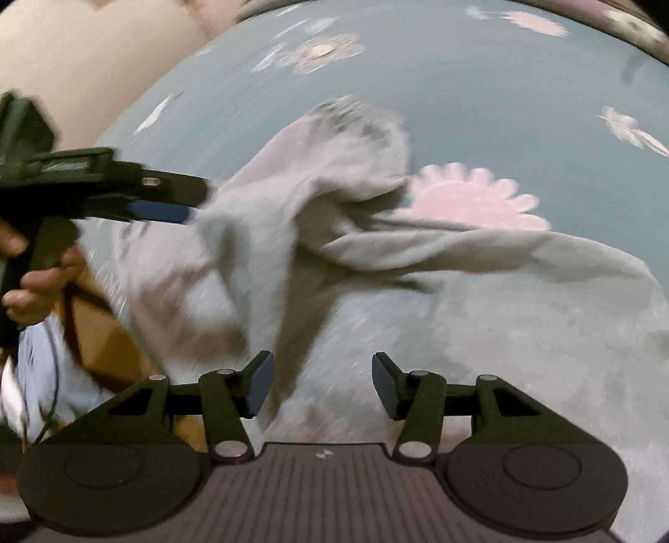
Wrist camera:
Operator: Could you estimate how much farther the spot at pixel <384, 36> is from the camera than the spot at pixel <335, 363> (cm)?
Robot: Depth difference is 20.6 cm.
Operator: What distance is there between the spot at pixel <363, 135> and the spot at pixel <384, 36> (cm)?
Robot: I get 32.2 cm.
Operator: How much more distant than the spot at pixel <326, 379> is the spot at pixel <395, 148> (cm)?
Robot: Around 6.9 cm deeper.
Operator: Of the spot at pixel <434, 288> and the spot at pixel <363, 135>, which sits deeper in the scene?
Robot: The spot at pixel <363, 135>, it's more distant.
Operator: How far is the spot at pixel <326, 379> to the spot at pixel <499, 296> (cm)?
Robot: I'd say 13.5 cm.
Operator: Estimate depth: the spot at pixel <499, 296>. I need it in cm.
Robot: Roughly 19.4 cm from the viewpoint.
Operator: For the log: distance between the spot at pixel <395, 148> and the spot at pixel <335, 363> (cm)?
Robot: My estimate is 21.3 cm.
